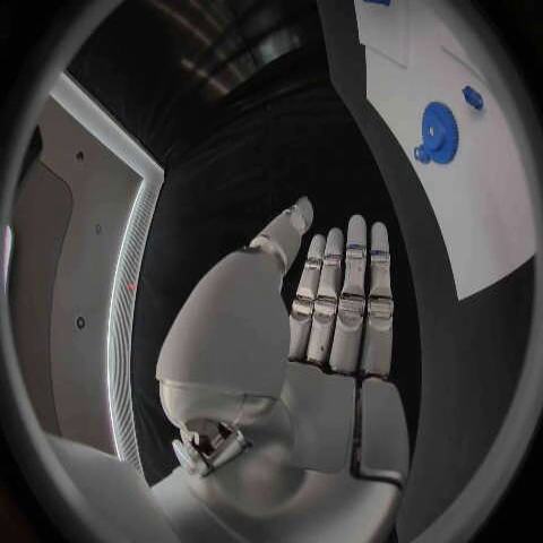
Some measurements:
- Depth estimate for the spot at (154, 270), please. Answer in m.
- Roughly 1.136 m
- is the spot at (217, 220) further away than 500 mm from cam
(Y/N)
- Y
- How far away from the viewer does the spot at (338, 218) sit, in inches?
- Roughly 23.0 in
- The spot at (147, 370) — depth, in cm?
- Roughly 96.3 cm
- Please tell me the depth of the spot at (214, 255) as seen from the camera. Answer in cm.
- Roughly 83.4 cm
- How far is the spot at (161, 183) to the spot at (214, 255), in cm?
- Roughly 158.7 cm
